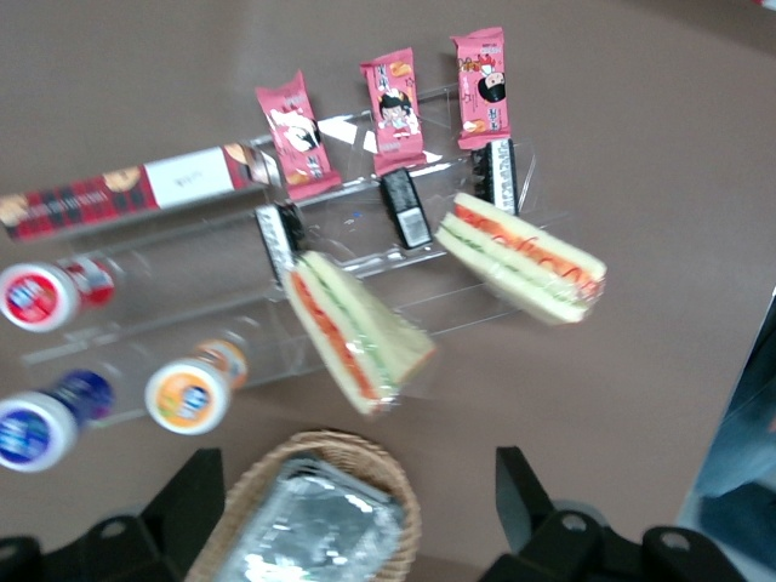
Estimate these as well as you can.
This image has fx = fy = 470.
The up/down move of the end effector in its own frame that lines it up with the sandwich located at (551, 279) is 38 millimetres up.
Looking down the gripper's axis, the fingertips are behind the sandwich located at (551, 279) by 195 millimetres.
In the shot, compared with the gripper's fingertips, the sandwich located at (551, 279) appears higher.
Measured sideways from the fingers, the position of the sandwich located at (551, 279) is 125 millimetres right.
